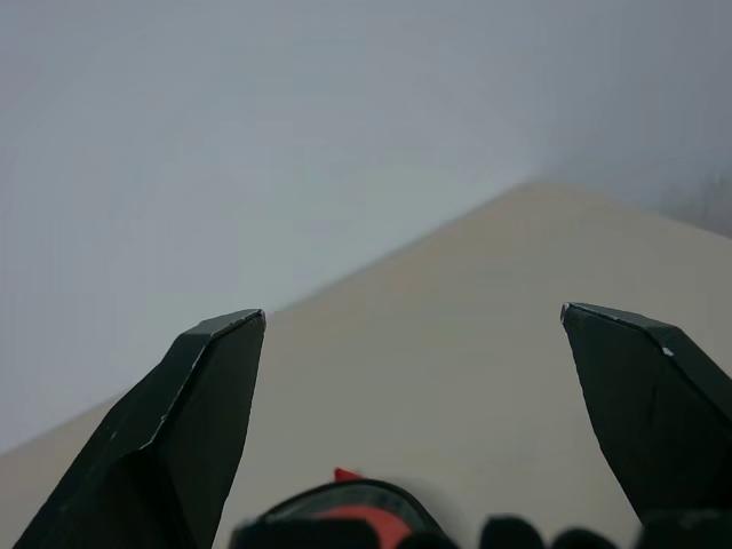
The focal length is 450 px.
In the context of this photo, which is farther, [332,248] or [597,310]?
[332,248]

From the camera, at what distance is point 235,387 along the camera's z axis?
8.3 cm

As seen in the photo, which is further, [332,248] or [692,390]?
[332,248]

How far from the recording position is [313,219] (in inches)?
23.90

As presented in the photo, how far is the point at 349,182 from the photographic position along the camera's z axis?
1.972 ft

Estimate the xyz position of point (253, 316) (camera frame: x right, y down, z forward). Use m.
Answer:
(-0.023, 0.009, 0.099)

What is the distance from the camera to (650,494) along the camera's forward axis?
7.4 cm

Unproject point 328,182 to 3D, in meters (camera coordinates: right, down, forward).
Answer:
(-0.041, -0.120, 0.593)

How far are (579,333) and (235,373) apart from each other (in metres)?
0.072

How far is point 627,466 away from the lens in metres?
0.079

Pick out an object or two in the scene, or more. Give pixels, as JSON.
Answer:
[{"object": "table", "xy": [458, 343]}, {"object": "pale wall", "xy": [286, 137]}]

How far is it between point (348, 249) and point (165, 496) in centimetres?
58.0

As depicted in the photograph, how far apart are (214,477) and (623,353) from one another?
0.074 metres

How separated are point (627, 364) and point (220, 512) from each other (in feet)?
0.245

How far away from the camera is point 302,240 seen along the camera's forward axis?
2.014 ft

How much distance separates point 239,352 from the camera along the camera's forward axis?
87 mm

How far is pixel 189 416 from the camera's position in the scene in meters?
0.065

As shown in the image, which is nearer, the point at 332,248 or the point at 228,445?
the point at 228,445
